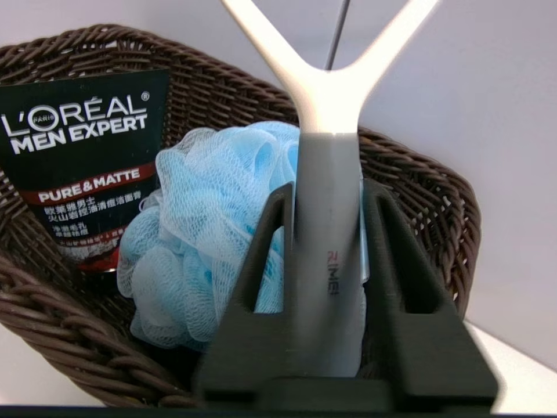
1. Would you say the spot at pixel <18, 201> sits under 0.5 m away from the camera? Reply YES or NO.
YES
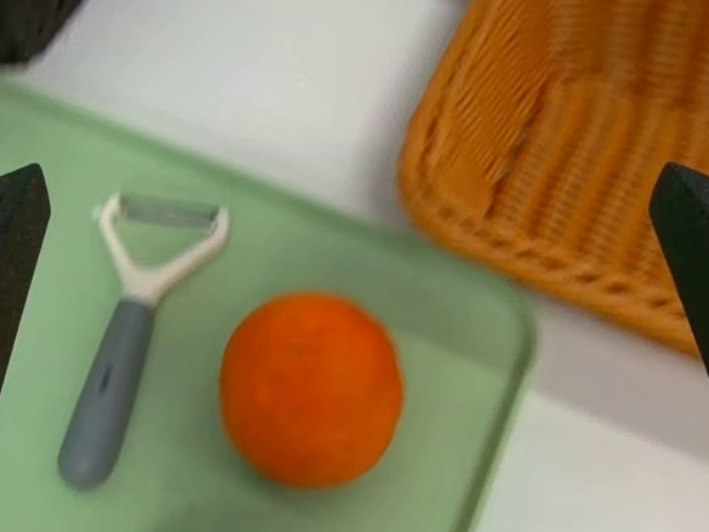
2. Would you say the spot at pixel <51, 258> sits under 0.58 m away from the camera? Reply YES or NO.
YES
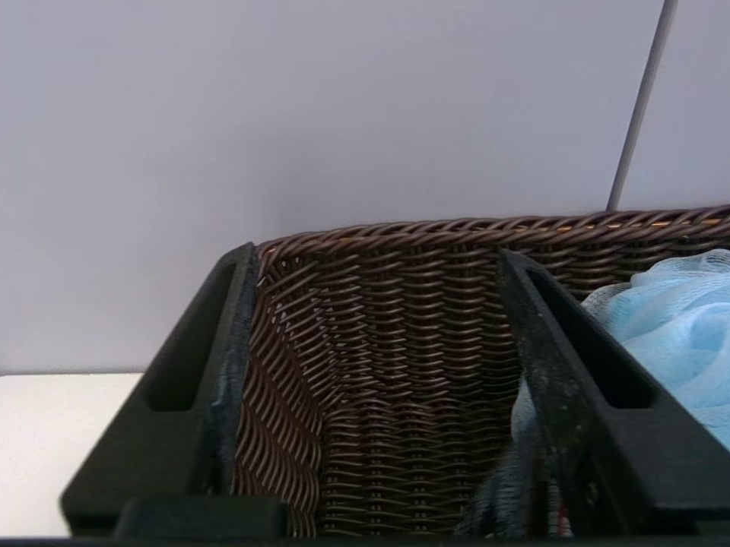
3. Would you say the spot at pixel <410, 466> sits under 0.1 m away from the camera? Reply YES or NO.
NO
